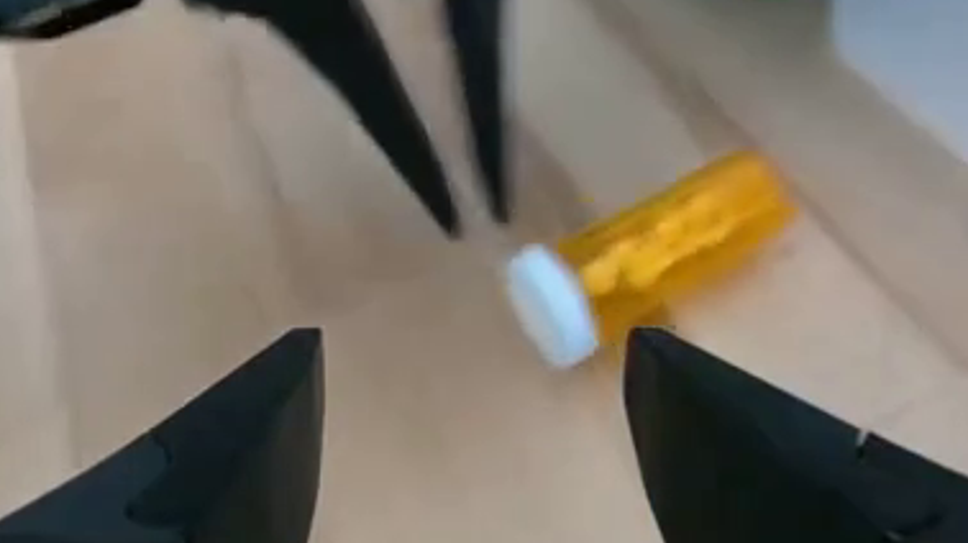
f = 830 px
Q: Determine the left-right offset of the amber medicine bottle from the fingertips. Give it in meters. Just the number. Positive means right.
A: +0.048
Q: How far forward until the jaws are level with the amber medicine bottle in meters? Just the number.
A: 0.074
